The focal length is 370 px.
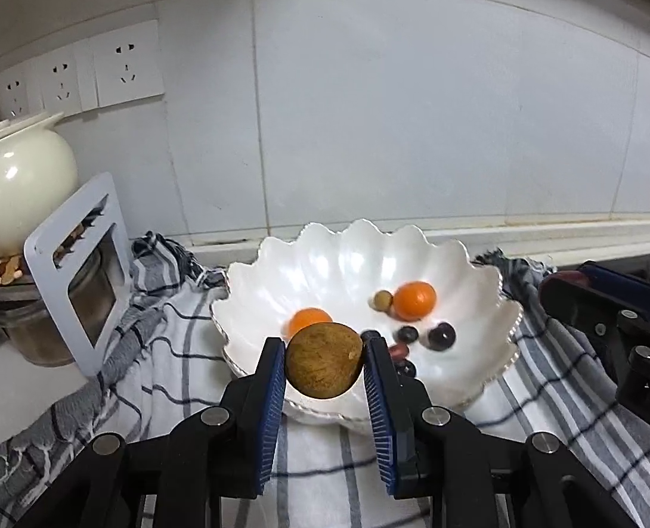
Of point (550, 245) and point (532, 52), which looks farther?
point (550, 245)

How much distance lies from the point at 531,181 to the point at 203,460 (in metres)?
0.539

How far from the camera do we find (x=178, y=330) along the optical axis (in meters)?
0.384

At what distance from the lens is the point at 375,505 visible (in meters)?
0.224

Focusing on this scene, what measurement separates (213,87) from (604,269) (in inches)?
15.56

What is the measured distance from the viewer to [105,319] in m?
0.363

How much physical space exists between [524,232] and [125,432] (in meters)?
0.561

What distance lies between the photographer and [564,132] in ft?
1.389

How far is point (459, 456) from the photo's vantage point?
0.210ft

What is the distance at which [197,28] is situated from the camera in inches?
12.63

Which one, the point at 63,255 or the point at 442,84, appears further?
the point at 442,84

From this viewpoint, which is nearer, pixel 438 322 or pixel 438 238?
pixel 438 322

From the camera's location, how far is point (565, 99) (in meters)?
0.397

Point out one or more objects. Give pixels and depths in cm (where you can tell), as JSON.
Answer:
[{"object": "white scalloped bowl", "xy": [329, 267], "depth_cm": 43.5}, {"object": "checked cloth", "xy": [317, 517], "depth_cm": 21.7}, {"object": "cream teapot", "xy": [13, 189], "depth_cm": 24.4}, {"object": "glass jar", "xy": [84, 279]}, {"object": "round brown fruit", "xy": [323, 359], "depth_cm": 11.1}]

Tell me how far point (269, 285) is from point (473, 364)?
0.734ft

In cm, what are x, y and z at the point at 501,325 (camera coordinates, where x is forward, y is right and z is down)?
(31.0, 16.4, 5.8)

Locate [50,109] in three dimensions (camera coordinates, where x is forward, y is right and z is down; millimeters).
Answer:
(330, -341, -188)

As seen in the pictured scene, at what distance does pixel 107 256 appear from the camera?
0.386m
